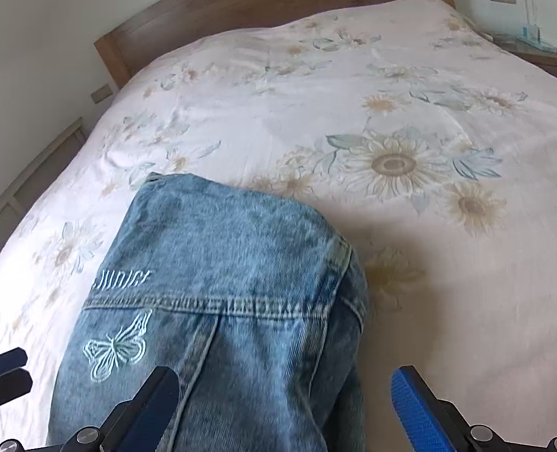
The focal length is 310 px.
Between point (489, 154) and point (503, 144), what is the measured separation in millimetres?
39

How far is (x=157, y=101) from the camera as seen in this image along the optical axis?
975 mm

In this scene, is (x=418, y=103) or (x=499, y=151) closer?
(x=499, y=151)

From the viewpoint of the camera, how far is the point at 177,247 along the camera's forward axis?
0.734 ft

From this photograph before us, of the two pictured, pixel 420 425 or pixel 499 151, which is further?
pixel 499 151

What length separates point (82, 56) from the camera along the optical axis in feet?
4.71

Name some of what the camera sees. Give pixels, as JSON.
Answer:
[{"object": "bedside table", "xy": [543, 58]}]

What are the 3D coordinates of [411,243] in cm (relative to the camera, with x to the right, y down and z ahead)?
(11.1, 1.2, 24.8)

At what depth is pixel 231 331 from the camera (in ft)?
0.54

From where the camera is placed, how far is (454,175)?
294mm

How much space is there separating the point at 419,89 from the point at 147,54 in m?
1.53

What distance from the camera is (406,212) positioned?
27.6cm

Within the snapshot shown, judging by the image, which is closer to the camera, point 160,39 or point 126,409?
point 126,409

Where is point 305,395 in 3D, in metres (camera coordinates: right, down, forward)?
(0.013, 0.080, 0.132)

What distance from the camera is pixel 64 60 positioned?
1.42m

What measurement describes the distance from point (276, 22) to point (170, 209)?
1422mm

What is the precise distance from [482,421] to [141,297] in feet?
0.78

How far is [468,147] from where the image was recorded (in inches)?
12.77
